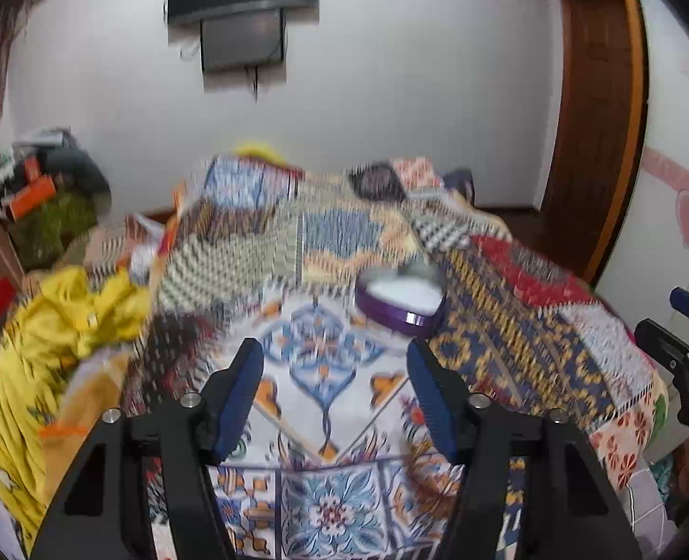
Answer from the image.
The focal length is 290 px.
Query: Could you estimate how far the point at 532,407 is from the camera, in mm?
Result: 191 millimeters
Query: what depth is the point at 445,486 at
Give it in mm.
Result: 141 millimeters
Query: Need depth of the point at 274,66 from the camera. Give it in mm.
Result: 1078 millimeters
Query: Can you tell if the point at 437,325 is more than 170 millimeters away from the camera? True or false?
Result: true
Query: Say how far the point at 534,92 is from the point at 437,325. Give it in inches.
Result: 81.8 inches
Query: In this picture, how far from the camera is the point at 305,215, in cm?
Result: 45.8 centimeters
